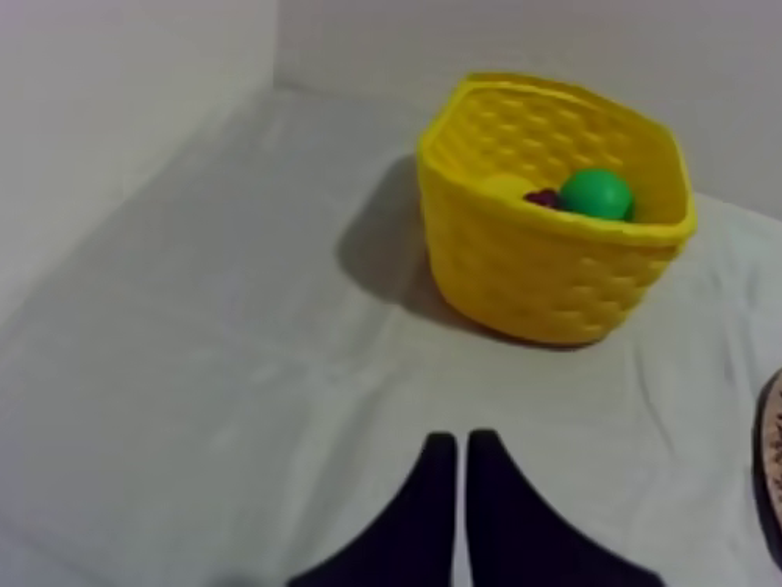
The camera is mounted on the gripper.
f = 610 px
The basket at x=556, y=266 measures 17.2 cm across.
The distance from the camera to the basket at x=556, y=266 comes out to 36.0 cm.
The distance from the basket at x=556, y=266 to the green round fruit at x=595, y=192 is 13.2 cm.
